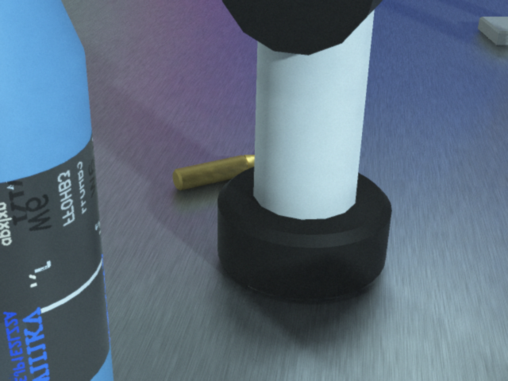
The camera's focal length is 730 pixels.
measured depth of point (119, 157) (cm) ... 46.0
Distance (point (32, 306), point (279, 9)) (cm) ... 14.5
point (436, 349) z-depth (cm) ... 30.3
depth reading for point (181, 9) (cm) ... 79.9
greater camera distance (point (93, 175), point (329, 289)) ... point (329, 289)
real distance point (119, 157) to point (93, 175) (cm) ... 25.7
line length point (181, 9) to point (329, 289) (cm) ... 54.5
